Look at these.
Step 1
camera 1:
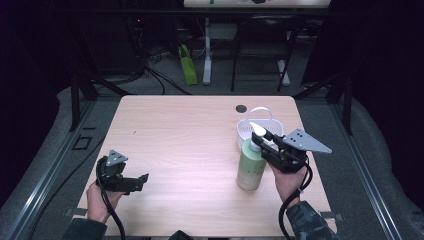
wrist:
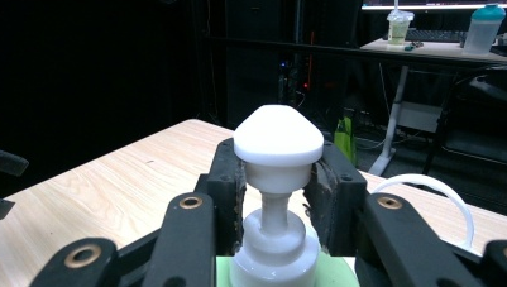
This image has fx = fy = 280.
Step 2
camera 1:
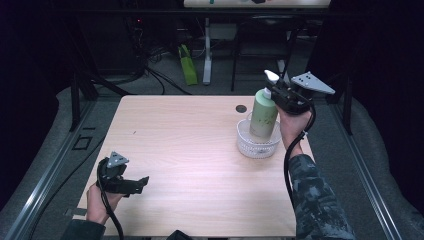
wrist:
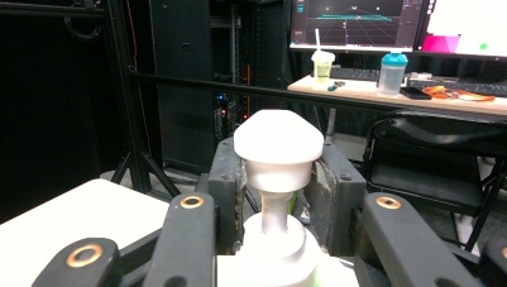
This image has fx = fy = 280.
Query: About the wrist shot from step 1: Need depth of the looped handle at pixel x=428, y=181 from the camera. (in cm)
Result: Roughly 24.0 cm.
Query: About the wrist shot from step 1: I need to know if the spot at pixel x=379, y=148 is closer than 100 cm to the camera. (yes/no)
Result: No.
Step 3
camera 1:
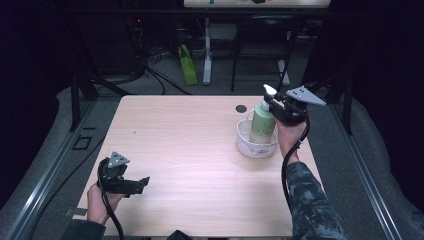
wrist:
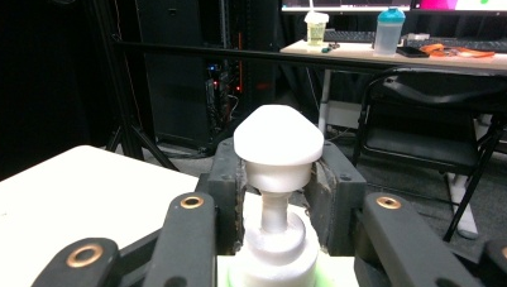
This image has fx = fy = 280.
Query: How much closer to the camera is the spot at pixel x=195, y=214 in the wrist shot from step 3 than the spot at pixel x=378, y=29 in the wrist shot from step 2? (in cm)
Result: 122.6 cm.
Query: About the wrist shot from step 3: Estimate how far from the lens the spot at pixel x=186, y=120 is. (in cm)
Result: Roughly 171.4 cm.
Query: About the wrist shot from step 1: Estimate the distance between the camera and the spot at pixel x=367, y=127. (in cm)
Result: Roughly 204.9 cm.
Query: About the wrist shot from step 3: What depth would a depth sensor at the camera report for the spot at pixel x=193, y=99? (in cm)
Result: Roughly 162.3 cm.
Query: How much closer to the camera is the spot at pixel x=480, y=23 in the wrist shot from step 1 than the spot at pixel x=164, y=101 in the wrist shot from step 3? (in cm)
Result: 74.7 cm.
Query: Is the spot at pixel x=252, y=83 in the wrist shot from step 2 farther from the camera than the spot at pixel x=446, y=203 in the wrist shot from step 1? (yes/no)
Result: Yes.
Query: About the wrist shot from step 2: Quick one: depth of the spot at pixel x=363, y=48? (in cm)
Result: Roughly 134.5 cm.
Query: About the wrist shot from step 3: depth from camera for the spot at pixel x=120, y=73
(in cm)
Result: Roughly 140.3 cm.
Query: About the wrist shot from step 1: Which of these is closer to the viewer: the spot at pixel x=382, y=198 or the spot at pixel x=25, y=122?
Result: The spot at pixel x=382, y=198.
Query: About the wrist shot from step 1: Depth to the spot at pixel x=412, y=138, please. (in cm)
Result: Roughly 189.5 cm.
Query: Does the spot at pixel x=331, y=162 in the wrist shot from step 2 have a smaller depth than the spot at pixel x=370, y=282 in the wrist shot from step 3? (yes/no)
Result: No.
